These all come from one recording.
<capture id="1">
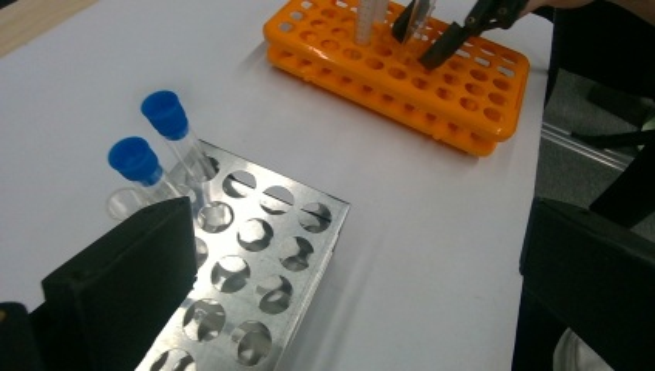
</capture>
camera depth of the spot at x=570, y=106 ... 54.5 inches
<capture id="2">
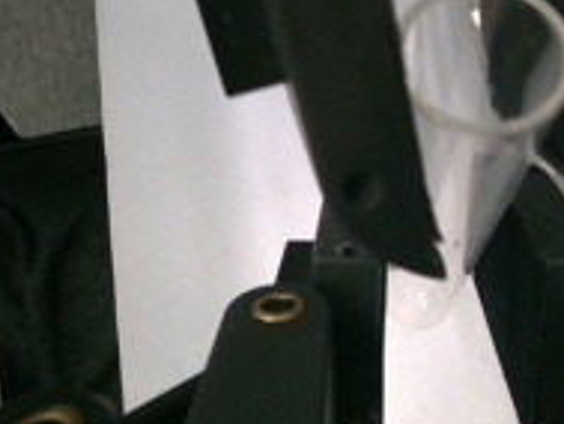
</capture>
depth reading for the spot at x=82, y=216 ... 14.8 inches
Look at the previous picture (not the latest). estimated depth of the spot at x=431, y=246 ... 10.5 inches
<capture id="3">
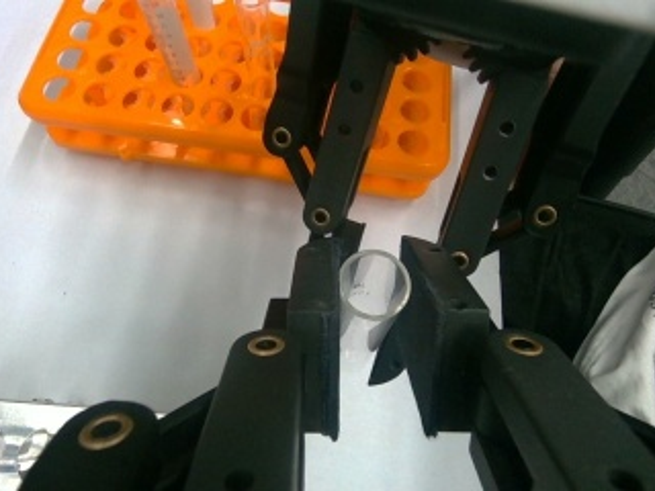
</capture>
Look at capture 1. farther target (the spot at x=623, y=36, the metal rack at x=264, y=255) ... the spot at x=623, y=36
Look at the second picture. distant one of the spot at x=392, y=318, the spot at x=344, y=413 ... the spot at x=392, y=318
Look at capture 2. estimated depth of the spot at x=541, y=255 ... 2.8 inches
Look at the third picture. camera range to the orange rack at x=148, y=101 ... 9.9 inches
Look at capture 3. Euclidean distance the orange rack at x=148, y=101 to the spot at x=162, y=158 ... 1.4 inches
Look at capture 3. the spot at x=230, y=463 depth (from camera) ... 2.0 inches
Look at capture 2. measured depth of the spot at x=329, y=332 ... 2.7 inches
